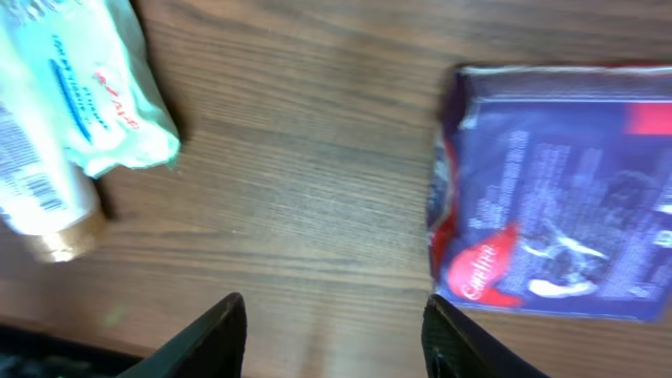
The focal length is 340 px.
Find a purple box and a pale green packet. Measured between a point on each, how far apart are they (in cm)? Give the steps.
Purple box: pixel (549, 205), depth ≈ 15.1 cm
Pale green packet: pixel (78, 40), depth ≈ 17.6 cm
Gap in the image plane ≈ 24.5 cm
Depth gap = 17.6 - 15.1 = 2.5 cm
Total distance = √(gap in the image plane² + depth gap²) = √(24.5² + 2.5²) = 24.6 cm
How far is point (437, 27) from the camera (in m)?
0.176
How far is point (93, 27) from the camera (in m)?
0.173
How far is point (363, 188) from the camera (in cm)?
22.8
